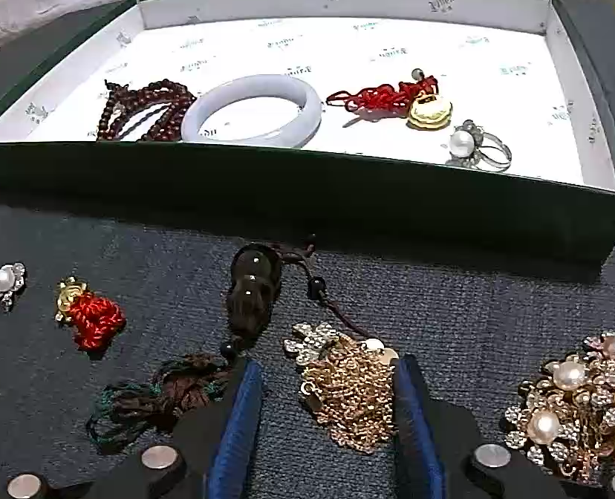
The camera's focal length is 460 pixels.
(1) Need to know the nearer one: point (x=539, y=442) or point (x=251, y=336).
Solution: point (x=539, y=442)
(2) I'd like the distance from the camera to point (x=351, y=126). Report lengths in centimeters. Roughly is fine.
Solution: 21 cm
(3) Quick one: depth of point (x=71, y=307) (centimeters)? Roughly is fine.
Solution: 15 cm
